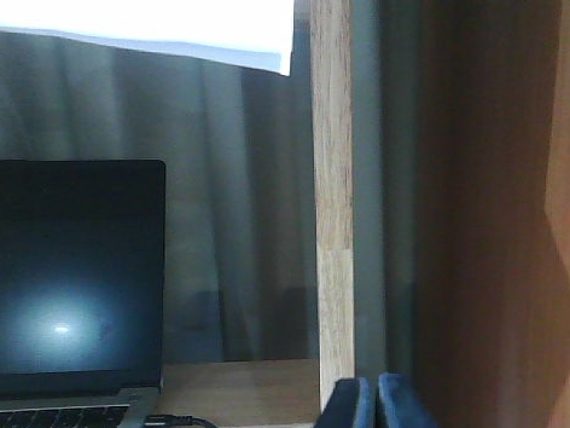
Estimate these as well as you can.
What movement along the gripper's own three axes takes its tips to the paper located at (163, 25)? 6.7 centimetres to the left / 7.5 centimetres up / 11.4 centimetres forward
